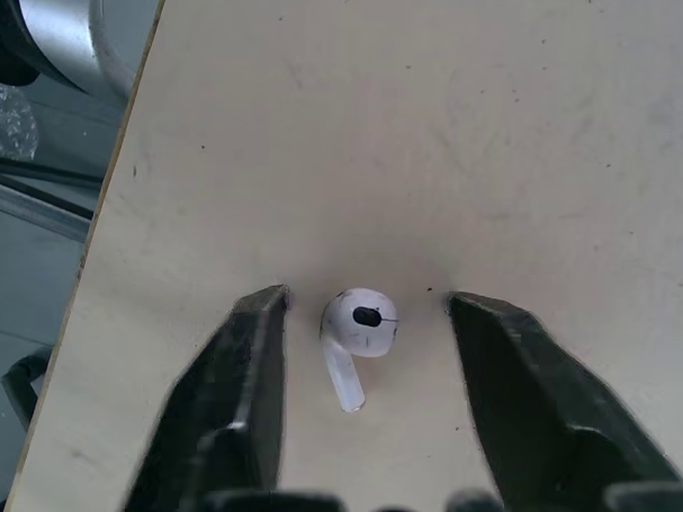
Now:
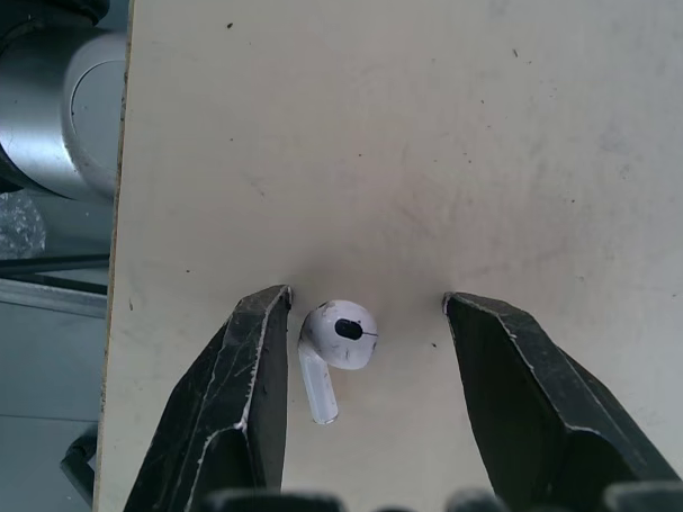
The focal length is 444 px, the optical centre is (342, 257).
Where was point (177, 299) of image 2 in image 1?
[186, 175]
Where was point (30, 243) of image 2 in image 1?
[20, 150]
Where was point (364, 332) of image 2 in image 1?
moved
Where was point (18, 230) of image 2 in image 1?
[10, 133]
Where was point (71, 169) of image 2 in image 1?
[90, 53]
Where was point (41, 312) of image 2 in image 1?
[15, 221]
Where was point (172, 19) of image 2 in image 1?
out of view
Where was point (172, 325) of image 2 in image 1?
[174, 201]
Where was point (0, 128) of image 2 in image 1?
out of view
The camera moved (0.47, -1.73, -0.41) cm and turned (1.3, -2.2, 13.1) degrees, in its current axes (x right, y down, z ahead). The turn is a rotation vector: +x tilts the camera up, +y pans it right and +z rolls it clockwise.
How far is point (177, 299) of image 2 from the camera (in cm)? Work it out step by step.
Same point in image 1: (186, 175)
Lens distortion: small
Without the rotation = (186, 175) rotated by (-1.3, 2.2, -13.1) degrees = (192, 221)
Disparity in y = 221 - 299 = -78 px
Pixels from centre = 221 - 257 = -36 px
Depth = (focal length * move down - pixels from centre * move ahead) / disparity = (444 * (-1.73) - (-36) * (-0.41)) / (-78) = (-768.12 - 14.76) / (-78) = -782.88 / (-78) = 10.0 cm
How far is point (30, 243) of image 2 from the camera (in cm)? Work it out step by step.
Same point in image 1: (20, 150)
Lens distortion: small
Without the rotation = (20, 150) rotated by (-1.3, 2.2, -13.1) degrees = (32, 235)
Disparity in y = 235 - 243 = -8 px, too small to triangulate
Estimated depth: about 84.0 cm
